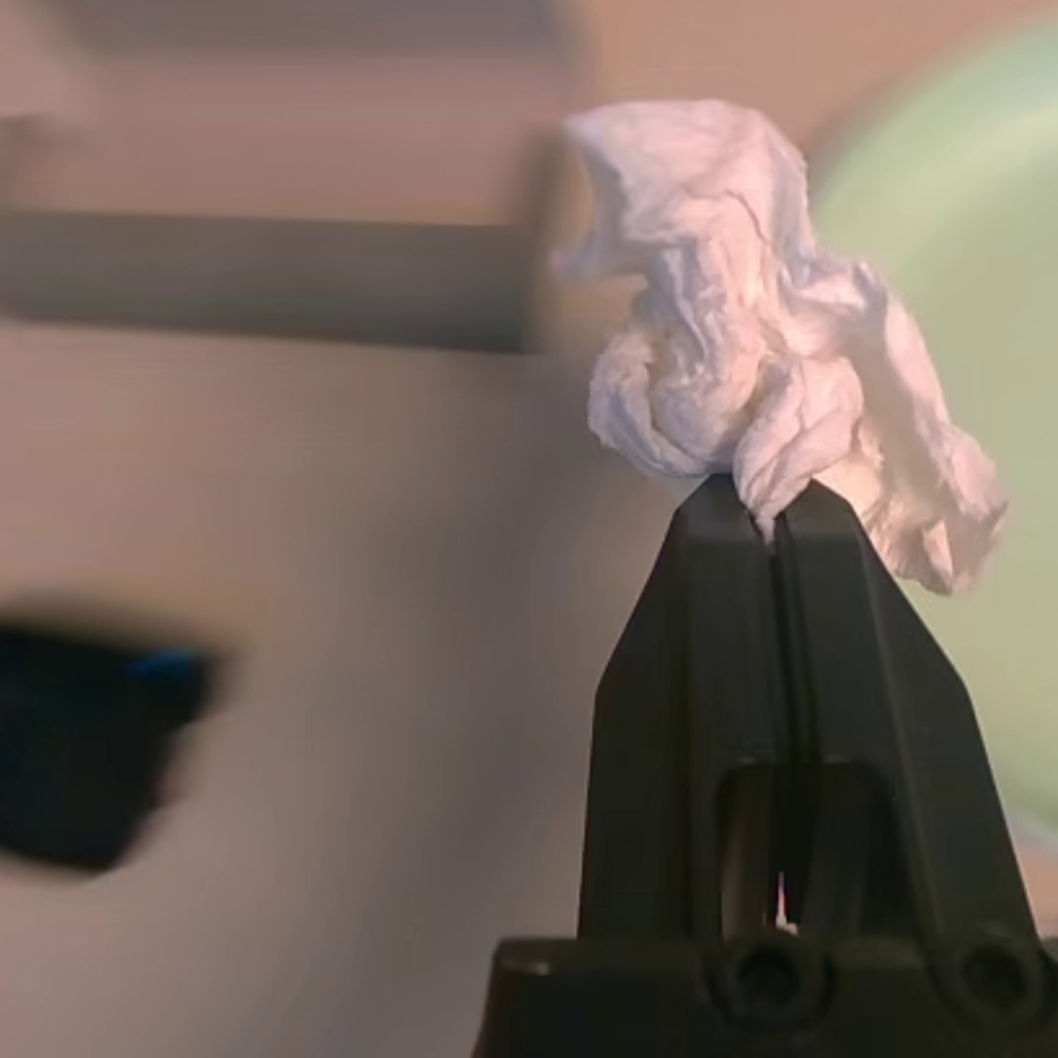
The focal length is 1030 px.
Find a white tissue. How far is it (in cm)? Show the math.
Position in the image: (769, 360)
Endpoints: (622, 453), (877, 276)
Apparent span = √((877 − 622)² + (453 − 276)²) = 310 px
True span ≈ 3.8 cm
Distance = focal length × true span ÷ apparent span = 1030 × 3.8 ÷ 310 = 12.6 cm
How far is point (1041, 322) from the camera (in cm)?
23.6
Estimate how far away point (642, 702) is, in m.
0.09
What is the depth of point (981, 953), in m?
0.06
